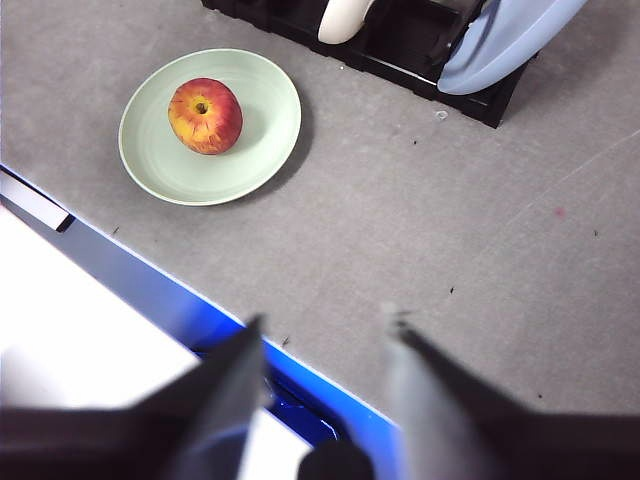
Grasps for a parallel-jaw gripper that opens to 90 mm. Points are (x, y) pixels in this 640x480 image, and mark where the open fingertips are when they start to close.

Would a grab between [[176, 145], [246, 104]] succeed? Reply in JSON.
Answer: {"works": true}

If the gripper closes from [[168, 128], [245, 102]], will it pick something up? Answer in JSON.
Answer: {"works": true}

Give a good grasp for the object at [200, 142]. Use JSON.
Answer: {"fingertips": [[169, 141], [247, 101]]}

